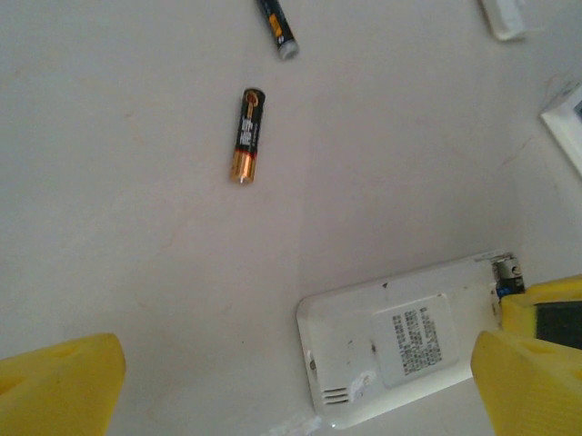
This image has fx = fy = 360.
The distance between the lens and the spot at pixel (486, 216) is 0.203 m.
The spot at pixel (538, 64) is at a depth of 0.243 m.
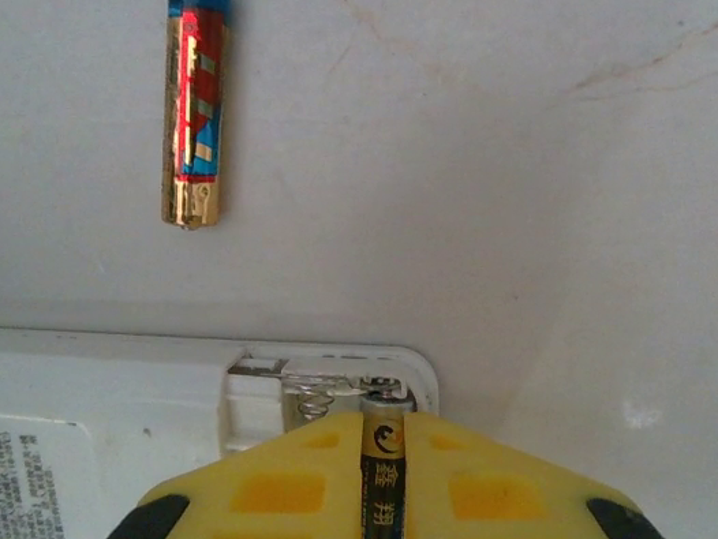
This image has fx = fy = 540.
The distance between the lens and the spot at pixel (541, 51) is 0.085 m.
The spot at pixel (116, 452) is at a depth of 0.100 m.
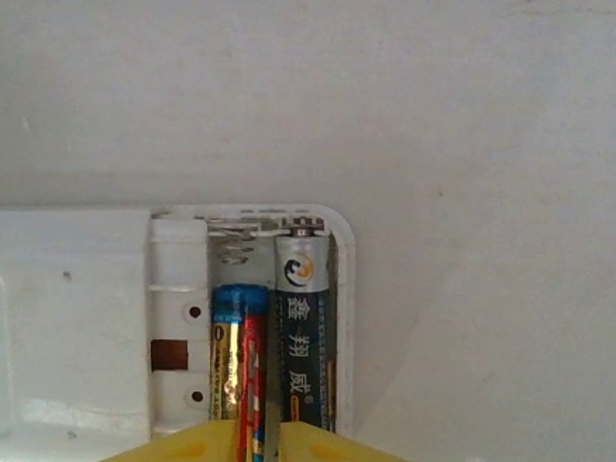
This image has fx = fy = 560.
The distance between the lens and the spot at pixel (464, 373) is 0.107 m.
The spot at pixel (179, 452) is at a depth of 0.076 m.
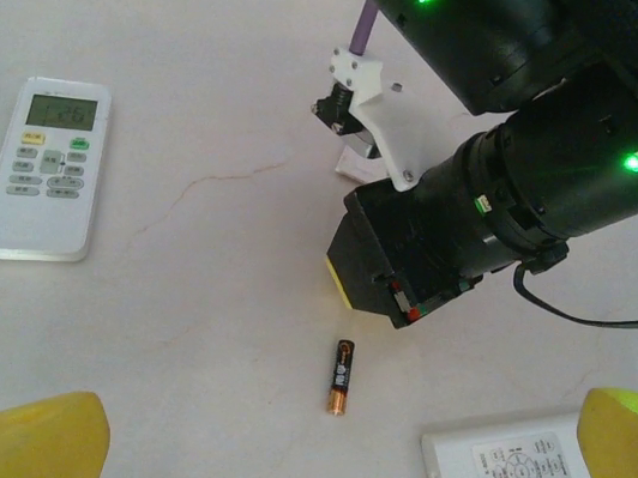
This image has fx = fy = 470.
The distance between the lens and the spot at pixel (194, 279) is 0.289 m.
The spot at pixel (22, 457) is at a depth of 0.072 m.
